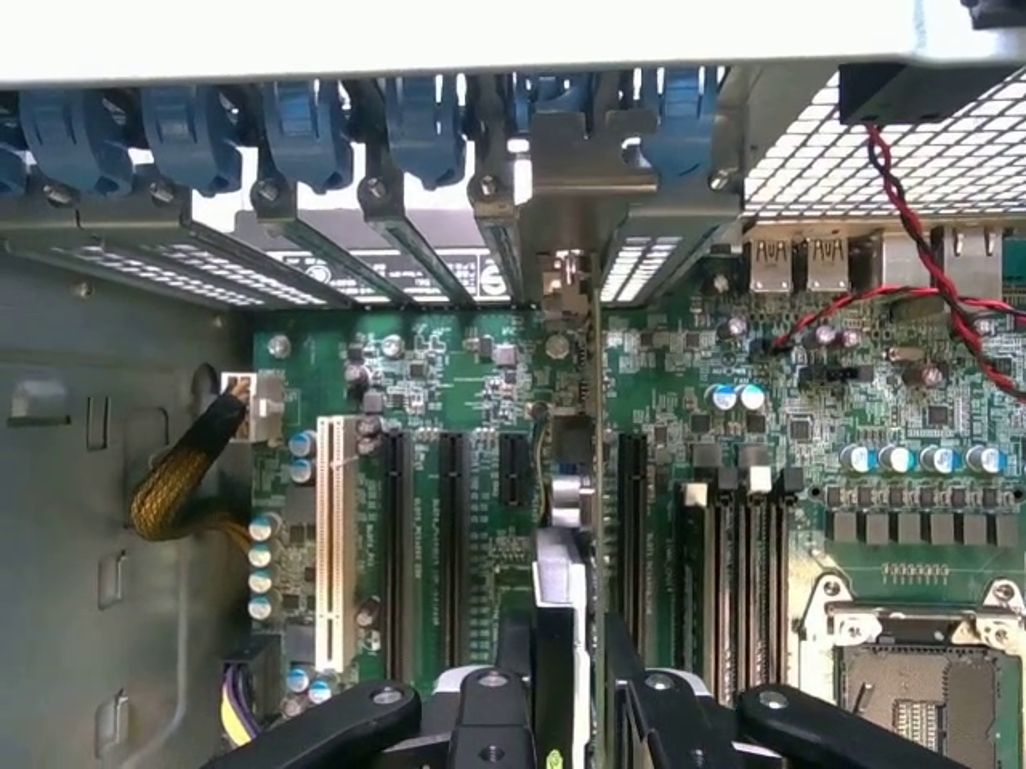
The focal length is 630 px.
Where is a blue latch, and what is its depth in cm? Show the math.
Location: (425, 128)
Opposite edges: (389, 136), (461, 128)
Apparent size = sqrt((461 - 389)^2 + (136 - 128)^2) = 72 px
Actual size: about 1.2 cm
Distance from the camera = focal length * actual size / apparent size = 630 * 1.2 / 72 = 10.5 cm
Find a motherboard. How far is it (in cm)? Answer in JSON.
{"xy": [435, 370], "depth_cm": 22.5}
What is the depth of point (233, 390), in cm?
20.0
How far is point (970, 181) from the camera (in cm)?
15.2
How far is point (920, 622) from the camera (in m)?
0.210
